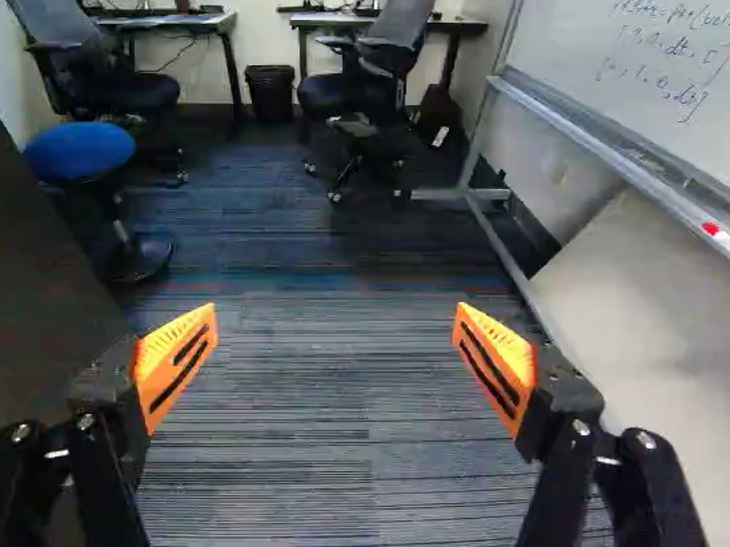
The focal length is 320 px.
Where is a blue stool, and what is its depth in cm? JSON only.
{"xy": [83, 155], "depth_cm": 97.2}
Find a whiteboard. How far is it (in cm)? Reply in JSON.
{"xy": [630, 20], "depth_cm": 72.7}
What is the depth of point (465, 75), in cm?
229.6
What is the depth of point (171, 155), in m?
2.162
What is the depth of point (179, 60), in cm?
256.6
